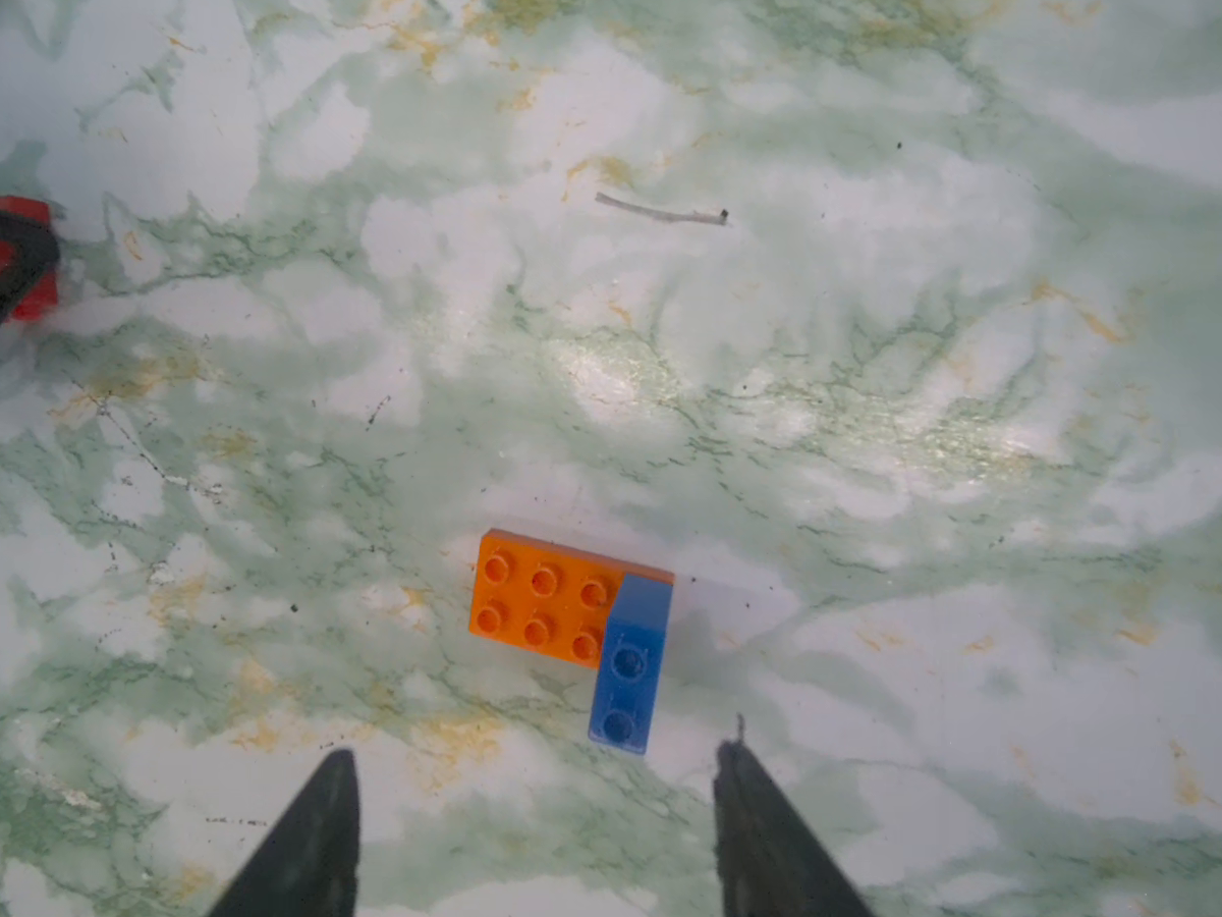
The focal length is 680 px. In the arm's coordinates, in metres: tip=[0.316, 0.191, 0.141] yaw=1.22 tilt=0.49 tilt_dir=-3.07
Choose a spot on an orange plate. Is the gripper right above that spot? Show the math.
Orange plate: pixel (544, 588)
Going straight down, the gripper lands at: (619, 569)
Gap right in the picture ~ -0.023 m
Gap up in the picture ~ -0.007 m
Picture right, in the arm's axes = (cos(yaw), sin(yaw)) = (cos(1.22), sin(1.22)) = (0.344, 0.939)
Picture up, in the arm's axes = (-sin(yaw), cos(yaw)) = (-0.939, 0.344)
Move = gap right * picture right + gap up * picture up = -0.023 * (0.344, 0.939) + (-0.007) * (-0.939, 0.344) = (-0.001, -0.024) m
New position = tip + move = (0.316, 0.191) + (-0.001, -0.024) = (0.315, 0.167) m
Length of the move = sqrt((-0.001)**2 + (-0.024)**2) = 0.024 m
Lined up (within 0.02 m)? 0.024 >= 0.02, so no
